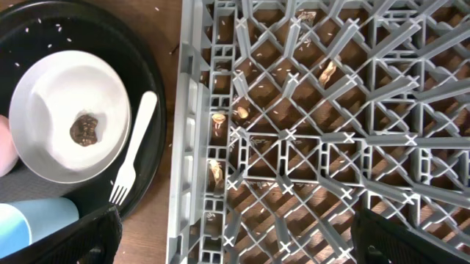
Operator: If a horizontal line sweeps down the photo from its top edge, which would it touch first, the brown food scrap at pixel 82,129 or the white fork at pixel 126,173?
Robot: The brown food scrap.
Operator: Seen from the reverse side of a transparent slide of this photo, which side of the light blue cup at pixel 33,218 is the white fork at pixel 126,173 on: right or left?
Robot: Left.
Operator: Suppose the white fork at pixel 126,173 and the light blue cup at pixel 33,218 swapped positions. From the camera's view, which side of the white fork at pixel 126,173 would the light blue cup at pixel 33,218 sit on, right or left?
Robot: Right.
